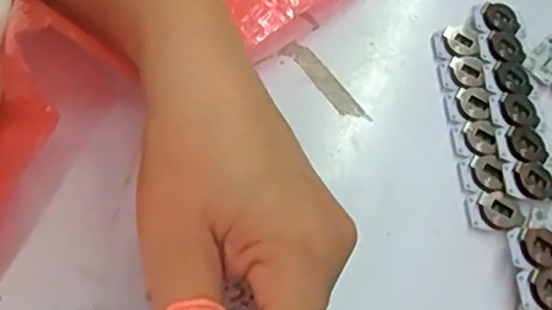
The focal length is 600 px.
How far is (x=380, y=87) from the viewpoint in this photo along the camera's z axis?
0.321m

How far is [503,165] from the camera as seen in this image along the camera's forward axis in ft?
0.990

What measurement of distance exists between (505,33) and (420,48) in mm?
43

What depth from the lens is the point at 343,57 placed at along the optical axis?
1.071 ft

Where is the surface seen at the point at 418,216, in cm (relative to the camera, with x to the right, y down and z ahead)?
(6.6, 2.8, 29.8)

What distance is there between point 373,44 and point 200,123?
0.156 m

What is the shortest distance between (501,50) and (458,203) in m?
0.086

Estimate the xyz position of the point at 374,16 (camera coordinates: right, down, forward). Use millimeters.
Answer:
(53, -77, 337)

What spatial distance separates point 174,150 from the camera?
20.0cm

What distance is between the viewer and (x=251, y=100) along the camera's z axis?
0.217m

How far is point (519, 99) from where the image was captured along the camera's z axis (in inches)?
12.40

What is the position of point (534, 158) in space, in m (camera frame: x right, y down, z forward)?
(0.122, 0.000, 0.306)

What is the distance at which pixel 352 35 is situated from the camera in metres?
0.331

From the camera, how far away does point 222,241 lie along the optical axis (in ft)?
0.654

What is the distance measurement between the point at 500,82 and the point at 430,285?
4.28 inches

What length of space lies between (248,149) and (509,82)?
0.172 metres

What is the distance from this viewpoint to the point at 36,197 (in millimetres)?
286
